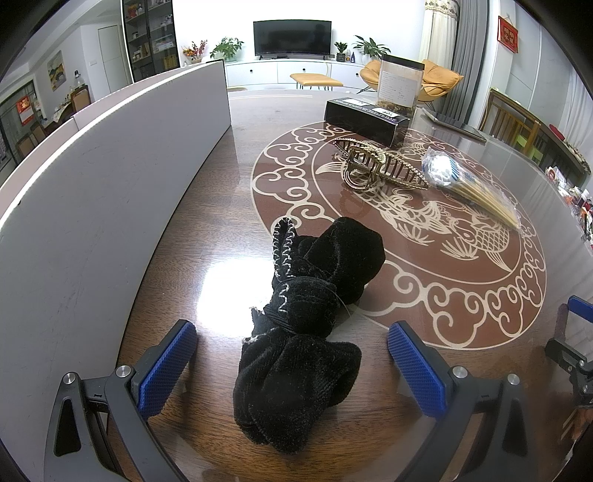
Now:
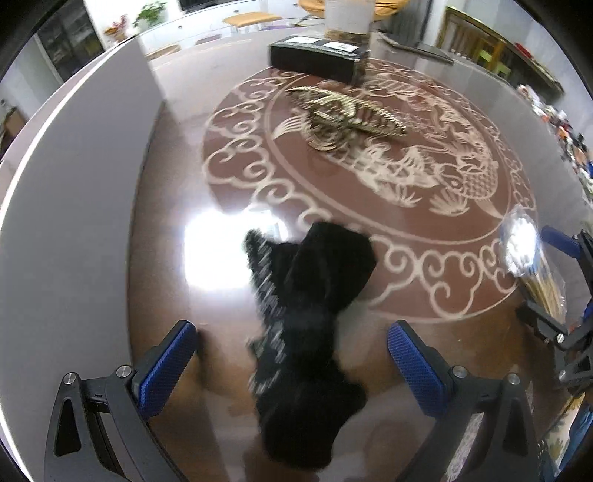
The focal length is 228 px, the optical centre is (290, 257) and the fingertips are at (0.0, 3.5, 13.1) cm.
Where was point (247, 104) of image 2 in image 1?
[300, 144]
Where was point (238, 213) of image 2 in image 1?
[273, 219]
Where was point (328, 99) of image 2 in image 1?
[366, 149]
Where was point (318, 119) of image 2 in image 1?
[355, 164]
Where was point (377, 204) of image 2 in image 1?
[393, 237]
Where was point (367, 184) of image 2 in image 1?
[388, 221]
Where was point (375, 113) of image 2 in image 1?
[404, 166]
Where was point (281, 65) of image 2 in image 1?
[334, 120]
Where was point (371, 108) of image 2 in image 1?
[401, 162]
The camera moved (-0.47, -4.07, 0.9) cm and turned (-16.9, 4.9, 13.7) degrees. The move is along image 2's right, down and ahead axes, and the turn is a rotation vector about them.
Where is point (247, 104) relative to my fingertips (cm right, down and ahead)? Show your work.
Same point in image 1: (300, 144)
Lens distortion: too large to triangulate
Depth ≈ 17.8 cm
Right of the camera ≈ -4.1 cm
Down from the camera ≈ -14.5 cm
Offset = (right, down, depth) − fingertips = (-4.1, -14.5, 17.8) − (0.0, 3.5, 13.1) = (-4.1, -18.0, 4.7) cm
Between the fingers? no
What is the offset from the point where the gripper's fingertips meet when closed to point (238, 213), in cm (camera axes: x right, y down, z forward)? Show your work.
Same point in image 1: (273, 219)
Lens distortion: small
Without the rotation = (273, 219) rotated by (16.9, -4.9, -13.7) degrees = (232, 152)
Disparity in y = 152 − 213 = -61 px
Pixels from centre = 152 − 257 = -105 px
Depth = (focal length × move down − pixels from centre × move ahead) ÷ disparity = (228 × (-4.07) − (-105) × 0.9) ÷ (-61) = (-927.96 − (-94.5)) ÷ (-61) = -833.46 ÷ (-61) = 13.7 cm
Right of the camera ≈ -3.3 cm
Down from the camera ≈ -2.7 cm
Offset = (right, down, depth) − fingertips = (-3.3, -2.7, 13.7) − (0.0, 3.5, 13.1) = (-3.3, -6.2, 0.6) cm
Between the fingers? no
